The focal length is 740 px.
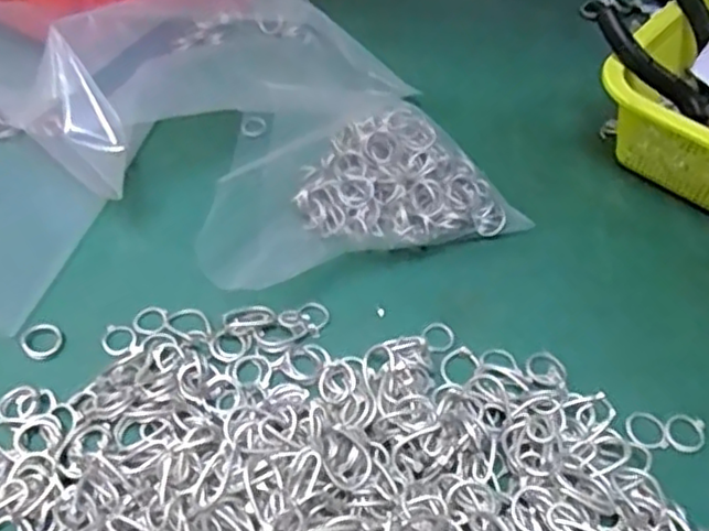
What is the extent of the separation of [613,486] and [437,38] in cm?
39.4

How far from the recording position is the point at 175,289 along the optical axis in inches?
16.84

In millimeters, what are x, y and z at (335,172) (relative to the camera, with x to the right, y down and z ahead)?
(-12, -60, 475)

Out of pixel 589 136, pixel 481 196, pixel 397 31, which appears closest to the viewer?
pixel 481 196

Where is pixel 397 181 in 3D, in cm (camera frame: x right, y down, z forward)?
(2.7, -5.3, 46.3)

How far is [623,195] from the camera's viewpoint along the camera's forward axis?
0.494 meters

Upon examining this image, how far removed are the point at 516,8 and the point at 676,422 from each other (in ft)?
1.298

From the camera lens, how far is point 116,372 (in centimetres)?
38.9

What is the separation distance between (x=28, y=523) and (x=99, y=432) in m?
0.051

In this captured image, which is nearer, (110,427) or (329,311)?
(110,427)

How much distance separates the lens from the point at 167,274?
43.3 centimetres

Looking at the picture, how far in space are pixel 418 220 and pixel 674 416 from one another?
17.7 cm

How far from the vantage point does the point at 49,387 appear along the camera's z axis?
0.390 metres

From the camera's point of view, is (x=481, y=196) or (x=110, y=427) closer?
(x=110, y=427)

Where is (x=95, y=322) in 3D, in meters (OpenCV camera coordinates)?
(-0.146, 0.032, 0.415)

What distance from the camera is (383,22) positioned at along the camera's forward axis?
61.4 centimetres

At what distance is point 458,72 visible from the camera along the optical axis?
570 mm

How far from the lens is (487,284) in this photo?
17.63 inches

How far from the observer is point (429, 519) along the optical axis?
303 mm

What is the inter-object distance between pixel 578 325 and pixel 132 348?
25.3 centimetres

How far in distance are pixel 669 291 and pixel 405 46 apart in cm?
28.7

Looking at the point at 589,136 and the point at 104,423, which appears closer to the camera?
the point at 104,423

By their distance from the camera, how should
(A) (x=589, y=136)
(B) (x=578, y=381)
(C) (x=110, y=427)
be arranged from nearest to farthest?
1. (C) (x=110, y=427)
2. (B) (x=578, y=381)
3. (A) (x=589, y=136)
